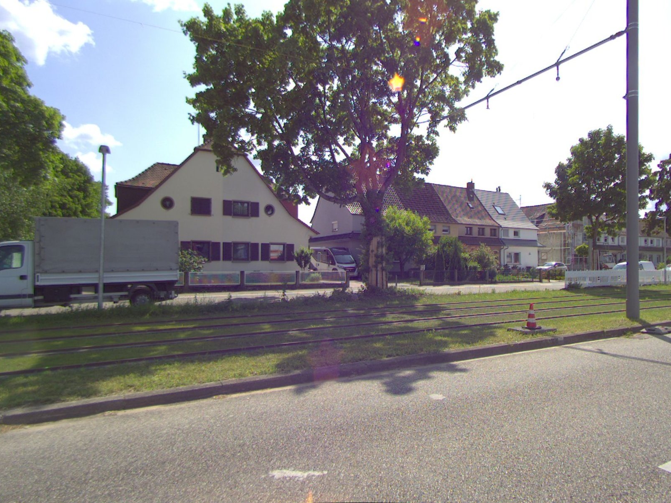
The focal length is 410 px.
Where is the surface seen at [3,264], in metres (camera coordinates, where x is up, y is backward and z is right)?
(-0.35, -11.98, -9.05)

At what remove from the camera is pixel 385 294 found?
16.2 metres

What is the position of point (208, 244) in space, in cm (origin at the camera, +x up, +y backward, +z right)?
(46, -2802, -836)

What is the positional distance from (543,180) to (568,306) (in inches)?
636

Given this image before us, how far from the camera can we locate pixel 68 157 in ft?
129

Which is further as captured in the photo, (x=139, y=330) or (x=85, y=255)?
(x=85, y=255)

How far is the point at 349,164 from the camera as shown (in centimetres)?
1740

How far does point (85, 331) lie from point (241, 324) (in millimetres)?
3135

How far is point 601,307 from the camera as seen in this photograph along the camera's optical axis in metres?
12.6

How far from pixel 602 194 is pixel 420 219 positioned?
14753 mm

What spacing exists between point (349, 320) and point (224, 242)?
1952cm

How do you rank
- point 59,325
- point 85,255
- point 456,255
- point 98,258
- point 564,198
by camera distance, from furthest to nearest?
point 456,255
point 564,198
point 85,255
point 98,258
point 59,325

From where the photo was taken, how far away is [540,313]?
11.2 m

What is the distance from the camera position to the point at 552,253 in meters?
52.4

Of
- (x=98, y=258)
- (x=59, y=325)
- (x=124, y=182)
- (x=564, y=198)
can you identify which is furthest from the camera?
(x=124, y=182)

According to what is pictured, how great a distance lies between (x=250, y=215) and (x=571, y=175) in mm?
21024

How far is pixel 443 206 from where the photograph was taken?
44.7 metres

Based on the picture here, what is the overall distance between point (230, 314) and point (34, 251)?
19.1ft

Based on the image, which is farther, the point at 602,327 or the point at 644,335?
the point at 602,327

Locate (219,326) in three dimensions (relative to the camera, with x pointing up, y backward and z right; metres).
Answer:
(-1.68, -9.82, -2.68)

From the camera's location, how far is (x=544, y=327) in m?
8.29

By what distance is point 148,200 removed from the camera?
26423 millimetres
